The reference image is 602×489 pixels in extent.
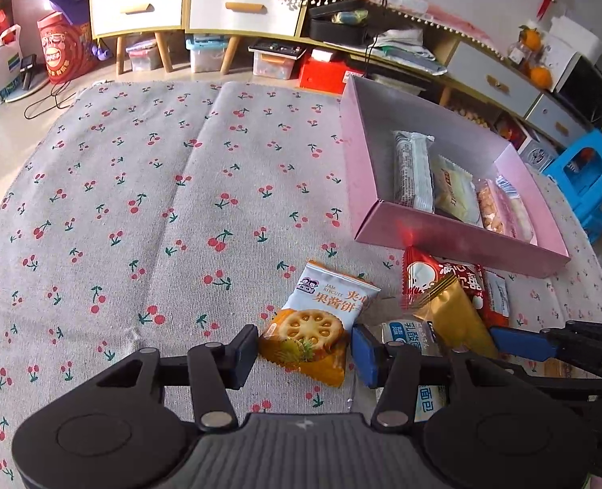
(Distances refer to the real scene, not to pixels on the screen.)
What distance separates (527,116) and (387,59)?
0.702 metres

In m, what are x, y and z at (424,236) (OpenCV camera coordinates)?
(0.089, -0.006, 0.203)

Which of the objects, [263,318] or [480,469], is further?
[263,318]

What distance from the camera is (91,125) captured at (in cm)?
23.5

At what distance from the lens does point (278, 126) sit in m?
0.276

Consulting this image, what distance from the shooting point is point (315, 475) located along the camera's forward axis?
41 mm

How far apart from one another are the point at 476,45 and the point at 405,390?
117.4 cm

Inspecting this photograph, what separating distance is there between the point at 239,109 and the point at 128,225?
0.168 metres

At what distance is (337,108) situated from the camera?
12.56 inches

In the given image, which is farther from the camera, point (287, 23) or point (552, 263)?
point (287, 23)

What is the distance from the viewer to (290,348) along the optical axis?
0.450ft

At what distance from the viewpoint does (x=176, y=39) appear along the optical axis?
2.873 feet

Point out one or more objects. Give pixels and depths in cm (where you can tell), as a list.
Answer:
- table stand white cabinets [145,10]
- jam biscuit packet [306,331]: 14.3 cm
- cherry-print cloth [145,190]: 20.5 cm
- blue stool [594,178]

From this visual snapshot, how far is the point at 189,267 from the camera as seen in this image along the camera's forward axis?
179 millimetres

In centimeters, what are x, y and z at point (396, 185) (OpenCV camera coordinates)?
(8.1, -5.1, 24.3)

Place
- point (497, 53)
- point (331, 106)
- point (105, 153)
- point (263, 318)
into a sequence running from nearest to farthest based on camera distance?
point (263, 318) < point (105, 153) < point (331, 106) < point (497, 53)

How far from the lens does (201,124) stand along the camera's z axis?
0.260 meters

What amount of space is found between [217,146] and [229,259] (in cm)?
11.3
